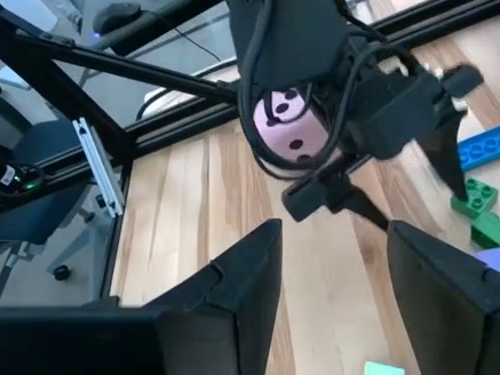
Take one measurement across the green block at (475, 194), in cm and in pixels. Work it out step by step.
Actual size ≈ 3.8 cm
Edges: (464, 215), (482, 182)
Size in the image = √((482 − 464)² + (215 − 182)²) = 38 px
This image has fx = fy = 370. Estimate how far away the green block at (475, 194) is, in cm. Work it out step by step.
Depth = focal length × actual size / size in the image = 370 × 3.8 / 38 = 37.0 cm
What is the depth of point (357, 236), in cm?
39.8
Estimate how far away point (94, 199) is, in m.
1.637
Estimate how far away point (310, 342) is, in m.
0.348
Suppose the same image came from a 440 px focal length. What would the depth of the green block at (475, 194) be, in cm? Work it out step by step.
Depth = focal length × actual size / size in the image = 440 × 3.8 / 38 = 44.0 cm
